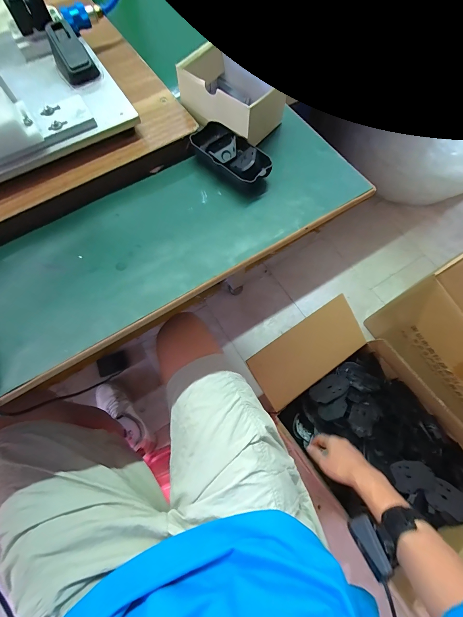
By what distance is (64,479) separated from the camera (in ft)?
1.309

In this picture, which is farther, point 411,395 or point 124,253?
point 411,395

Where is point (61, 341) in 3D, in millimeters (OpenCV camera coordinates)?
(-207, 41, 338)

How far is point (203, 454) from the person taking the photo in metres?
0.390

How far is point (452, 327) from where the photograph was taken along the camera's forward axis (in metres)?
0.691

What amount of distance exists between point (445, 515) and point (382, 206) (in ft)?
3.630

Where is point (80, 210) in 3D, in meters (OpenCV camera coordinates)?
(-0.192, -0.125, 0.352)

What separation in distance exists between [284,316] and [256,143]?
777 millimetres

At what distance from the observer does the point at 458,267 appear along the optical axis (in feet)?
1.993

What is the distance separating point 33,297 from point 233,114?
0.332 metres

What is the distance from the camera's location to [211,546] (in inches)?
13.20

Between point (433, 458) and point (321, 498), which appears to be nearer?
point (433, 458)

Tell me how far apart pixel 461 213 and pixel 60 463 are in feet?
5.612

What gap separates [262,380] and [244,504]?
1.329 ft

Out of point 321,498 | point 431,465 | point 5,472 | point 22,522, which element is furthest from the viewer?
point 321,498

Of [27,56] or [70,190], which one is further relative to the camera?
[27,56]

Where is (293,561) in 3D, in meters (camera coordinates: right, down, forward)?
(0.072, 0.293, 0.320)

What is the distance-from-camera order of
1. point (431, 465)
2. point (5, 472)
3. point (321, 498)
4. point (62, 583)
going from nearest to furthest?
1. point (62, 583)
2. point (5, 472)
3. point (431, 465)
4. point (321, 498)

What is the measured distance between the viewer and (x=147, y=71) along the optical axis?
405 millimetres

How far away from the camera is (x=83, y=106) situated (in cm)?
33.2

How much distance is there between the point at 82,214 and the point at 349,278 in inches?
40.68

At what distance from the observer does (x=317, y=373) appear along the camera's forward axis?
0.785 metres

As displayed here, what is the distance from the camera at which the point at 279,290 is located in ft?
3.729
